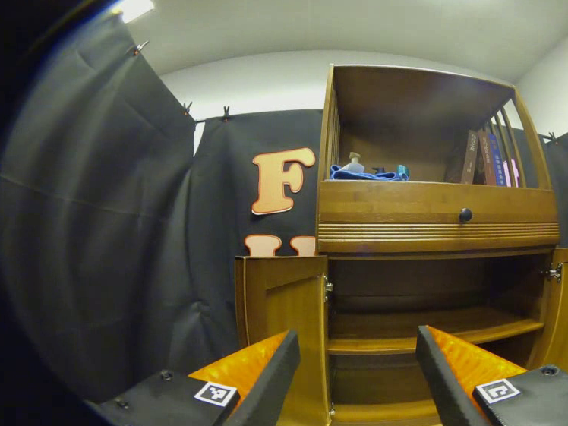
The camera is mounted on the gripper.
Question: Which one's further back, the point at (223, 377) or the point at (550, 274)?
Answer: The point at (550, 274) sits farther back.

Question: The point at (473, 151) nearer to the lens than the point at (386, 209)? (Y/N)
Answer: N

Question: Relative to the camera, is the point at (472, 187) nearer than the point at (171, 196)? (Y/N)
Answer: Y

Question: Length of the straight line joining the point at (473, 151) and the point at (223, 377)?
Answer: Somewhere around 820 mm.

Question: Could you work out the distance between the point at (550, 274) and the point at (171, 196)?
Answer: Around 1268 mm.

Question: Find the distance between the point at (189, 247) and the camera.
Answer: 997 mm or so.

